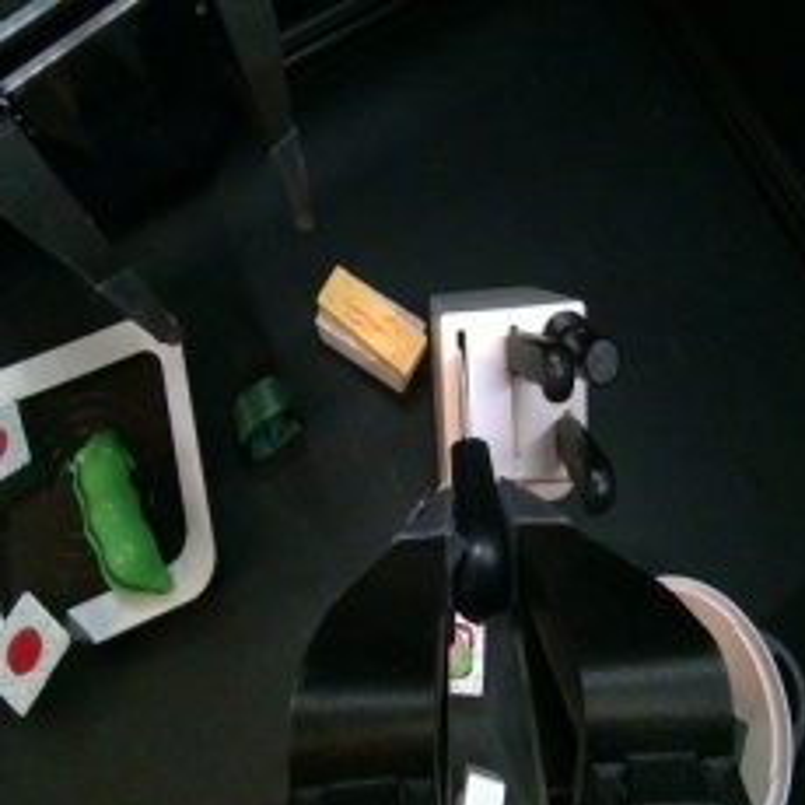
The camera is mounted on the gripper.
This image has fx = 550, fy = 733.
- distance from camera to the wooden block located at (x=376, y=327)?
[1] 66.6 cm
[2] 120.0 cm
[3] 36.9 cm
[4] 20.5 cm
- [3] 36.9 cm
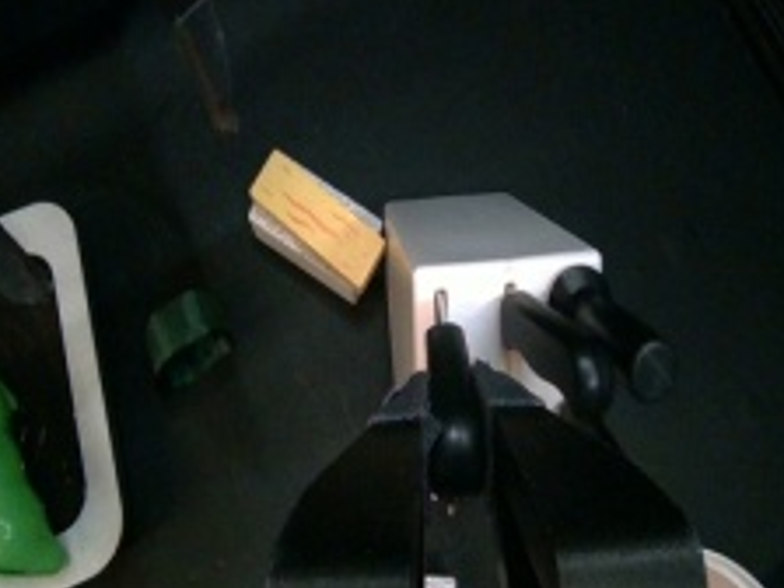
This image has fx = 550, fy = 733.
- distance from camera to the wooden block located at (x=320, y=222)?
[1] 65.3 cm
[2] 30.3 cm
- [2] 30.3 cm
